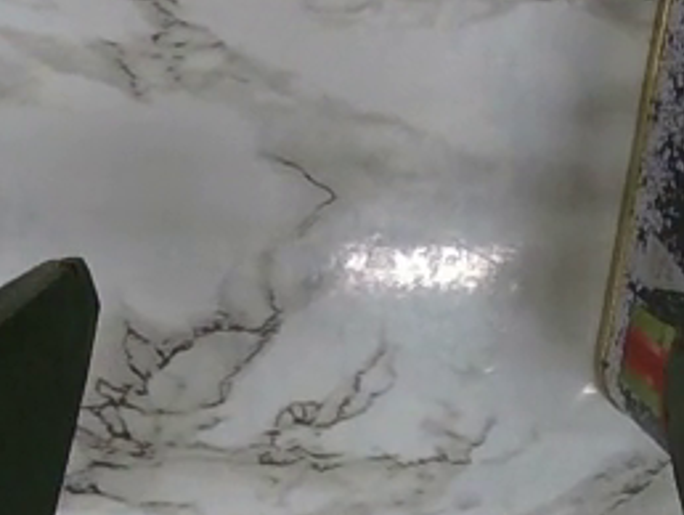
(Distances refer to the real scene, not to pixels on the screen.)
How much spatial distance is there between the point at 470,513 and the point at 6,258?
11.5 cm

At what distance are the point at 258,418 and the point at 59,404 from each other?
0.078 meters

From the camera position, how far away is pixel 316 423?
22.2 cm

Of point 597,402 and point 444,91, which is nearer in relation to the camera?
point 444,91

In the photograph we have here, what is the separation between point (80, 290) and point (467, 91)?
88 mm

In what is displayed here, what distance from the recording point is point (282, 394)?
0.715 feet

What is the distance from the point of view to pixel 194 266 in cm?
20.6

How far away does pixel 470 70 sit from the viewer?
0.204 meters

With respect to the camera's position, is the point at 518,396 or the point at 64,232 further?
the point at 518,396

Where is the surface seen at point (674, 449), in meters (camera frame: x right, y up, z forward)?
(0.046, -0.027, 0.142)

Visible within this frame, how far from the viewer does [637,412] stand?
0.214 meters

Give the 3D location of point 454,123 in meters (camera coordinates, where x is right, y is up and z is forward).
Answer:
(0.023, 0.027, 0.206)

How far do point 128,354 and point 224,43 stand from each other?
0.209 feet

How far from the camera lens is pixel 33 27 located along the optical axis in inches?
7.32

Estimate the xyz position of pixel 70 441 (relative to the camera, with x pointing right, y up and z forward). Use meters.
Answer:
(-0.038, -0.026, 0.150)

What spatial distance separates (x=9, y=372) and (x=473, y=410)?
12.2cm

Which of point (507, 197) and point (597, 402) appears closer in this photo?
point (507, 197)

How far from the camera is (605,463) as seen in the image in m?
0.240

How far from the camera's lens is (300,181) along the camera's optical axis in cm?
20.4

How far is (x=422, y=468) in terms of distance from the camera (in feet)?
0.756

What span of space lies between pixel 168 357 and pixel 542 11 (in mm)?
101
